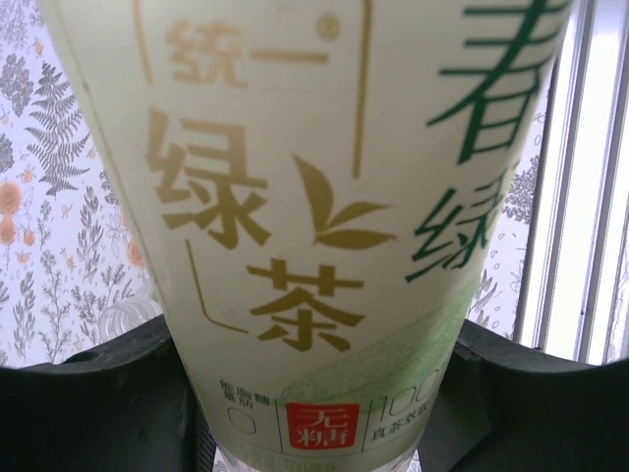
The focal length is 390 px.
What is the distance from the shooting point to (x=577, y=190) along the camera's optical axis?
0.297 metres

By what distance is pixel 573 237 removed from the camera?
29.8cm

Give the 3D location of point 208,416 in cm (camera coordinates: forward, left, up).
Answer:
(8.7, 2.3, -4.1)

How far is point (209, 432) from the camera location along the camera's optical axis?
0.333 feet

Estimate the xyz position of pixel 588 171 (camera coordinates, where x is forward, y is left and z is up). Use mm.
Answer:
(294, -214, 50)

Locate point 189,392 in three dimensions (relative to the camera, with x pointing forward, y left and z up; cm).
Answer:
(9.1, 2.9, -3.7)

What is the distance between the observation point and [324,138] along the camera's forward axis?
0.140 ft

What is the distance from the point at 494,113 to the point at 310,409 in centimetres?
5.6

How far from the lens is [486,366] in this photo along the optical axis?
0.072m

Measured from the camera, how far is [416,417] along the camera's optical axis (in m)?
0.084

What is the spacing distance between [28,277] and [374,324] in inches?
21.23

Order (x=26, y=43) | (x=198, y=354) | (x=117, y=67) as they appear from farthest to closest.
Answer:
1. (x=26, y=43)
2. (x=198, y=354)
3. (x=117, y=67)

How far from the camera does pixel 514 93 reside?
4.4cm

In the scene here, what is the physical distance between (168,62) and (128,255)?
1.390 ft

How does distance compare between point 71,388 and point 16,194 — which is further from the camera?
point 16,194

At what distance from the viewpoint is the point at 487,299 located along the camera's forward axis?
317 mm

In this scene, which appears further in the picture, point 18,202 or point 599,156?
point 18,202

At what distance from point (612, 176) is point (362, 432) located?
12.55 inches

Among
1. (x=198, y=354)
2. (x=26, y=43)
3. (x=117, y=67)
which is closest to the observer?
(x=117, y=67)

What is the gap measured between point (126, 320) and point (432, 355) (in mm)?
217

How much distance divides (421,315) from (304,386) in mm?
23

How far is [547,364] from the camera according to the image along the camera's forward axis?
71 mm
